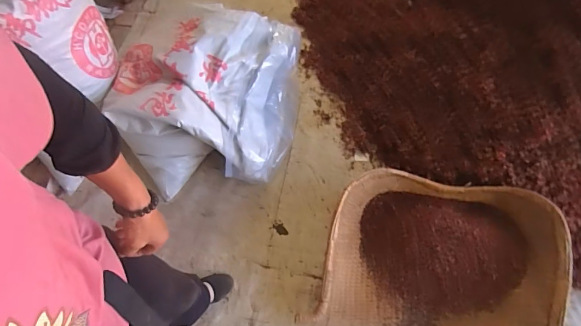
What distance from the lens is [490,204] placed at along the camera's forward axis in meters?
1.316

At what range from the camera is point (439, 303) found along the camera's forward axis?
4.164 ft

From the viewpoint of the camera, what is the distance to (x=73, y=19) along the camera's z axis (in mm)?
1209

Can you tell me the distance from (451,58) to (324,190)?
25.86 inches

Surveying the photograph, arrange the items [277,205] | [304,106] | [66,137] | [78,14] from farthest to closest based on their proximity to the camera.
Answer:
[304,106], [277,205], [78,14], [66,137]

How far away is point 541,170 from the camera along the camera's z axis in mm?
1303

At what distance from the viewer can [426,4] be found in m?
1.685

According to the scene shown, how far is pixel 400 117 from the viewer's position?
1558 mm

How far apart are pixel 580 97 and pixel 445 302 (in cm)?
74.9

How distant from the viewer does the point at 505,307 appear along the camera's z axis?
122.3 cm

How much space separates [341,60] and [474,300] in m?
1.074

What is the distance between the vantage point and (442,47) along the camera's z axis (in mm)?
1500

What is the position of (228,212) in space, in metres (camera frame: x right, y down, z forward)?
(-0.241, 0.190, 1.484)

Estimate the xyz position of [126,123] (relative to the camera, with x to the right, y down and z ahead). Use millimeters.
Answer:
(-582, -141, 1357)

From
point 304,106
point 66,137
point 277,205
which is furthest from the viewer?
point 304,106

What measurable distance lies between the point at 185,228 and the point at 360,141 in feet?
2.511

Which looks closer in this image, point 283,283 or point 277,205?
point 283,283

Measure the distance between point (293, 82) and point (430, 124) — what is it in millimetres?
608

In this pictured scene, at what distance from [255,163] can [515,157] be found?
33.47 inches

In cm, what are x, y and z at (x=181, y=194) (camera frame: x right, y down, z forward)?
(-42.8, 12.3, 150.5)

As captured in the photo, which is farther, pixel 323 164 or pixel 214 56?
pixel 323 164

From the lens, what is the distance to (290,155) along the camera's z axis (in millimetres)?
1582
